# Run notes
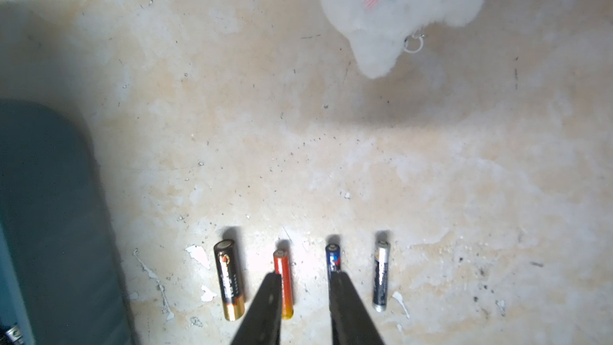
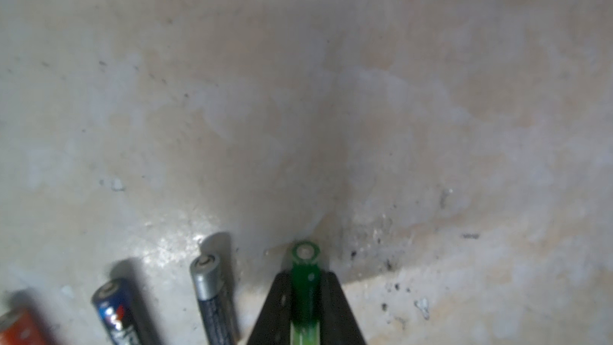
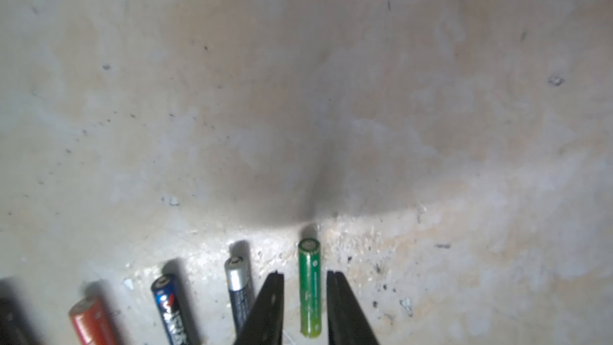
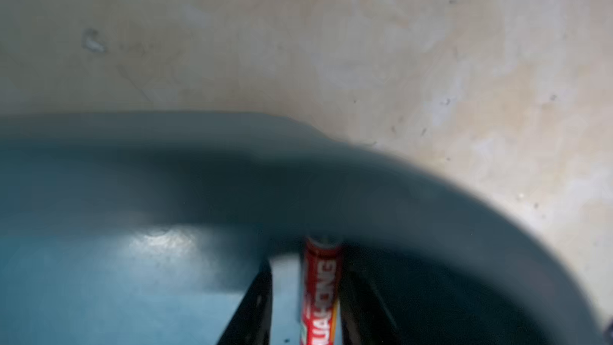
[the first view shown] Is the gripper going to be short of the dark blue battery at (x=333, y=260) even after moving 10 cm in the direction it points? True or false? False
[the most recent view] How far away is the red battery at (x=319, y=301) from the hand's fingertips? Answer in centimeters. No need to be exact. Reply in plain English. The gap between the jaw tips and the red battery at (x=319, y=301) is about 1 cm.
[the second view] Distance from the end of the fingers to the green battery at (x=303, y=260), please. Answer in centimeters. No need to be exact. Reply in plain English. The green battery at (x=303, y=260) is located 2 cm from the end effector's fingertips.
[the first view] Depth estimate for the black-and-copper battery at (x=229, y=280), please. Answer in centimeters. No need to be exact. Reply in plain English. The estimated depth of the black-and-copper battery at (x=229, y=280) from the camera is 17 cm.
